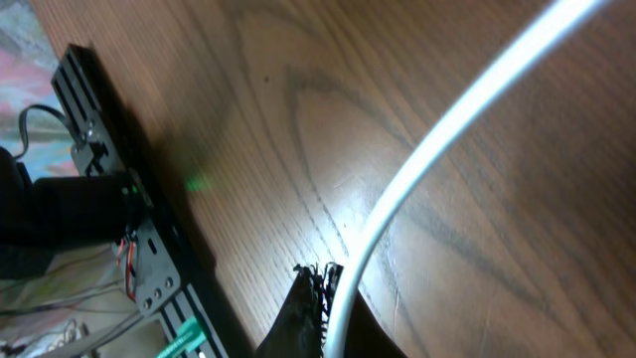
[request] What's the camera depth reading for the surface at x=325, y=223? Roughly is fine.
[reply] 228 mm
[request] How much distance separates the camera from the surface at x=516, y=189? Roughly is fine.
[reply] 170 mm
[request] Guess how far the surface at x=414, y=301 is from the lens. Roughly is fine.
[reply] 199 mm
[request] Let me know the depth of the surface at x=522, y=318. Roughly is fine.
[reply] 171 mm
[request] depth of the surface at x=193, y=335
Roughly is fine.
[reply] 261 mm
